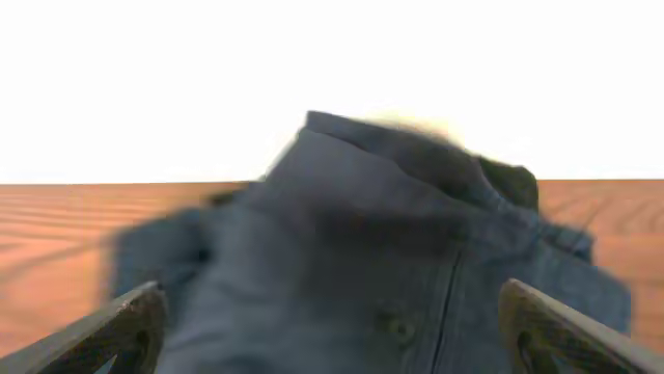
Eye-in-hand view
| required lateral move for the blue garment at [363, 252] | right |
| gripper advance to level with the blue garment at [363, 252] (mm) | 111 |
